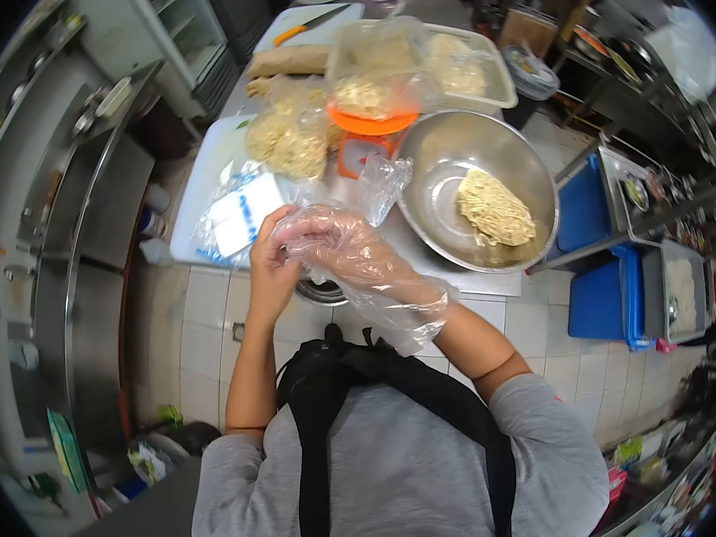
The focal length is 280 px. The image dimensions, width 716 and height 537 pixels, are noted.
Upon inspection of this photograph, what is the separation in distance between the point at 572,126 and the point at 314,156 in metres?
2.47

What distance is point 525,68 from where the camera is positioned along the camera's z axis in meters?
1.30

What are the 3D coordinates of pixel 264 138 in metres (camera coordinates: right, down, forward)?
(-0.198, -0.271, 0.506)

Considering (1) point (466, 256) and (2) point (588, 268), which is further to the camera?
(2) point (588, 268)

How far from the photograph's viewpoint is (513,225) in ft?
1.48

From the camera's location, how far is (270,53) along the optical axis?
60.6 centimetres

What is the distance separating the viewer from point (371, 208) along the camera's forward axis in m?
0.34

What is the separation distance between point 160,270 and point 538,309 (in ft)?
7.37

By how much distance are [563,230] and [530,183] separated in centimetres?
95.9

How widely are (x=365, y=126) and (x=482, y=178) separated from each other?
0.26 meters

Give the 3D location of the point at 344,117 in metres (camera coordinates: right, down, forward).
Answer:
(-0.024, -0.255, 0.416)

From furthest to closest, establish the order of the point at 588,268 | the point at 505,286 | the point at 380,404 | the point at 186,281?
the point at 186,281
the point at 588,268
the point at 505,286
the point at 380,404

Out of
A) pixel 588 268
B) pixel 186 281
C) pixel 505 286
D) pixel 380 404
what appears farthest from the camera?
pixel 186 281

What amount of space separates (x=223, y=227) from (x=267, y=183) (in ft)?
0.43

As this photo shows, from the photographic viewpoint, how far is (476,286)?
1.700 ft

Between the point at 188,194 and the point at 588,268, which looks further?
the point at 588,268

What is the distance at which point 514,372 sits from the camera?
286 mm

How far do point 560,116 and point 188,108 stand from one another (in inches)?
108.30

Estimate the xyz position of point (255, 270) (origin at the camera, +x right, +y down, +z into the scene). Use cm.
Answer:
(-11.7, 0.2, 29.8)

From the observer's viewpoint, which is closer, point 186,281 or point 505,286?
point 505,286

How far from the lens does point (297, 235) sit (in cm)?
25.3

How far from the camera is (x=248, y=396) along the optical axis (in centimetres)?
31.0

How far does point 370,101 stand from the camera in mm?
391
